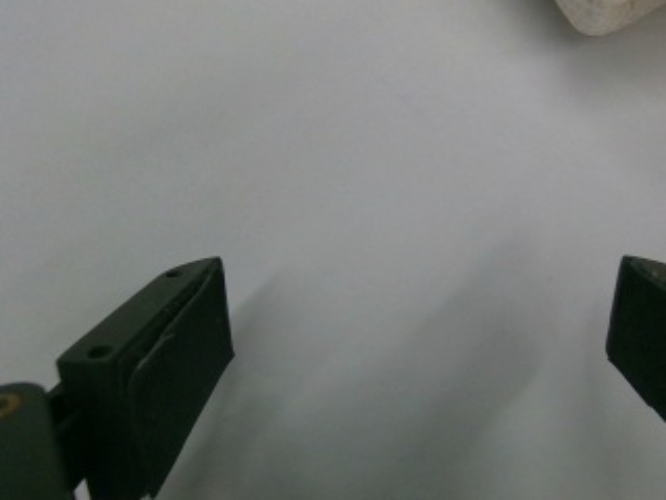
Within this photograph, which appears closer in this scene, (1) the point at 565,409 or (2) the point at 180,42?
(1) the point at 565,409

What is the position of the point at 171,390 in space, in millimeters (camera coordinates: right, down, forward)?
(-25, 22, 74)

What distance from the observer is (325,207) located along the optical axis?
0.446ft

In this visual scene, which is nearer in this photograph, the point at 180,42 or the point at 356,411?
the point at 356,411

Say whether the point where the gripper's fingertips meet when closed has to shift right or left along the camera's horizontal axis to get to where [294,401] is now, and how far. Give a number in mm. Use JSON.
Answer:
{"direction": "left", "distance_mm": 30}

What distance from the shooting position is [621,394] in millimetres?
116

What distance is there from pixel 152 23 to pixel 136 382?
0.459 feet

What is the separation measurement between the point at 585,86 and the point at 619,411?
0.111 meters

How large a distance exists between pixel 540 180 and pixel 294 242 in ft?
0.261

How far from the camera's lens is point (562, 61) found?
0.518 ft

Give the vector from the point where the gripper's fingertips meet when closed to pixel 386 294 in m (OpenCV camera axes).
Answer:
(-0.005, 0.005, 0.014)

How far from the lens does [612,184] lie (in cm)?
13.7

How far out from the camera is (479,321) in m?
0.123

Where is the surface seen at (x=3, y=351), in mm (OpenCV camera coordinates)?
(-84, 26, 123)

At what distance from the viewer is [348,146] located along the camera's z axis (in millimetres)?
144

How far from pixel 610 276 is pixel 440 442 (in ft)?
0.232

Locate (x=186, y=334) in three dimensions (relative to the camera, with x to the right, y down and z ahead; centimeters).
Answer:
(-2.5, 1.4, 7.9)

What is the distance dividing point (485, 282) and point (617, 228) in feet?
0.156

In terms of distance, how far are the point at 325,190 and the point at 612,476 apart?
11.0 cm

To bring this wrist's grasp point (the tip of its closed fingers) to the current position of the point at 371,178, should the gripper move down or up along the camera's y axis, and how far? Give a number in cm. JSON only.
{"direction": "up", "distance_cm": 3.0}

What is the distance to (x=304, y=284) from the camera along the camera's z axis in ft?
0.418

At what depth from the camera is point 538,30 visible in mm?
163

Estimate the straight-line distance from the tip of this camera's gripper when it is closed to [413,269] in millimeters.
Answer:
16

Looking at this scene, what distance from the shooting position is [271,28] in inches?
6.34
